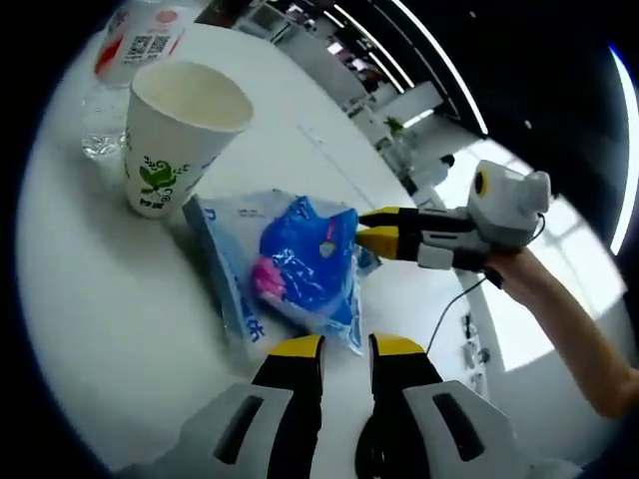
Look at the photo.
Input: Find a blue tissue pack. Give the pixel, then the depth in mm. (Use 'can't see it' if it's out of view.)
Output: <300, 264>, 164 millimeters
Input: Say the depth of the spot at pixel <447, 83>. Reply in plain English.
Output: Somewhere near 3236 millimeters.
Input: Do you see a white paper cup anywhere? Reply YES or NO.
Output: YES
